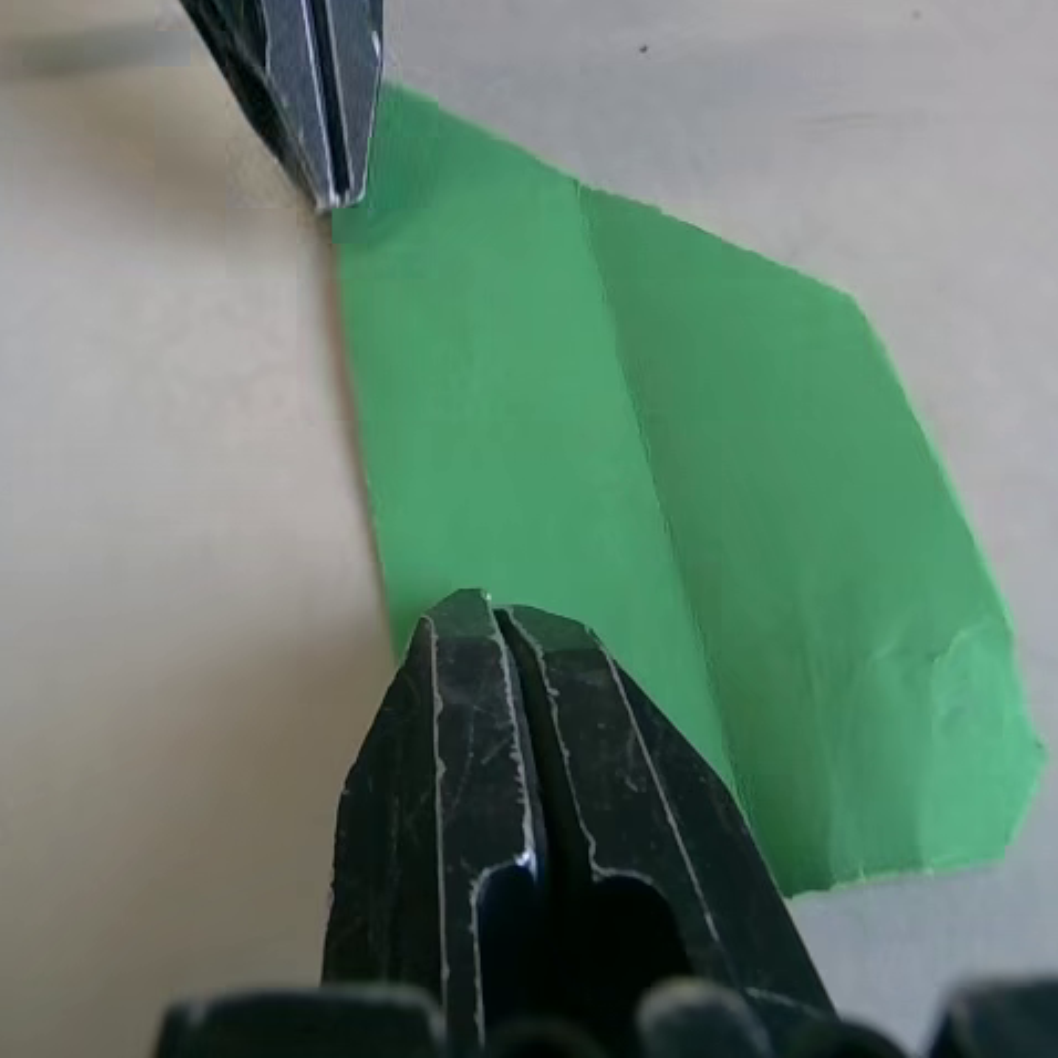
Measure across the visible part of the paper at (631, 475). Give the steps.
True span ≈ 11.2 cm
Edges: (341, 289), (1032, 733)
Span in pixels = √((1032 - 341)² + (733 - 289)²) = 821 px
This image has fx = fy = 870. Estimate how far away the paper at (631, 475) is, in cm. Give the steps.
Depth = focal length × true span / span in pixels = 870 × 11.2 / 821 = 11.9 cm
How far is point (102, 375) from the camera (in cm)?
12.5
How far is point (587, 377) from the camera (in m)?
0.129
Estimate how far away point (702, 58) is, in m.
0.166
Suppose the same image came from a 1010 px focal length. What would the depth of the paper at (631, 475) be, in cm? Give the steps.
Depth = focal length × true span / span in pixels = 1010 × 11.2 / 821 = 13.8 cm
